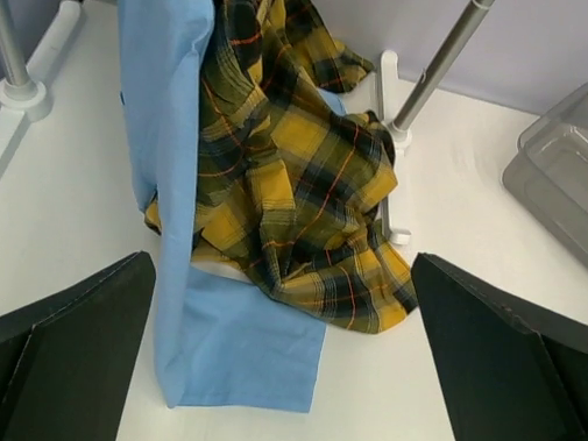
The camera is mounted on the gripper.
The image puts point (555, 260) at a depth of 67.6 centimetres.
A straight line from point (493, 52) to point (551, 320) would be 79.2 centimetres long.
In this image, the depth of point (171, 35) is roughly 24.5 centimetres.
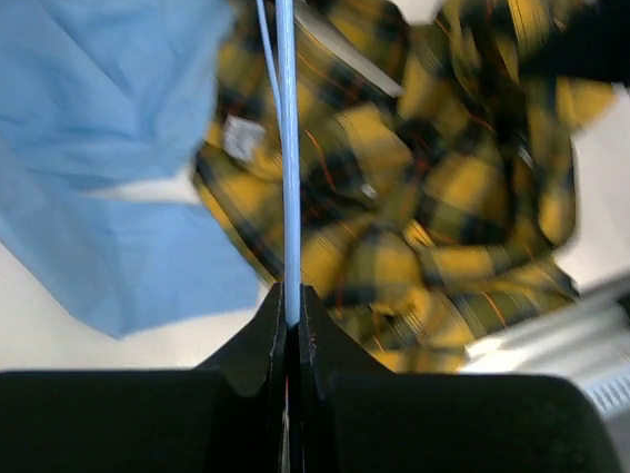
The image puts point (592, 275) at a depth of 55.8 centimetres.
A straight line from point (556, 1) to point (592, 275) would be 36.4 centimetres long.
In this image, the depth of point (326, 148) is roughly 47.9 centimetres.
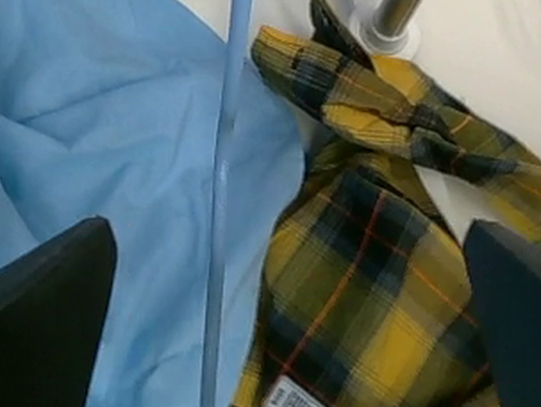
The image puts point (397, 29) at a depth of 47.3 centimetres.
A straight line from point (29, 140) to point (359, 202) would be 21.6 centimetres long.
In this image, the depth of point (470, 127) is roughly 48.8 centimetres.
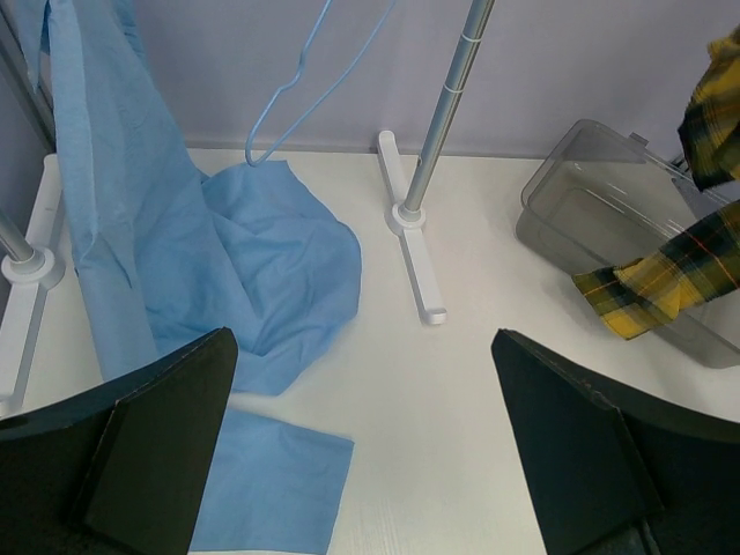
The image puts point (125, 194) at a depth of 28.4 centimetres.
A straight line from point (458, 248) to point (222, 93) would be 43.6 centimetres long.
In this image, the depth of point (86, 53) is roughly 27.1 centimetres.
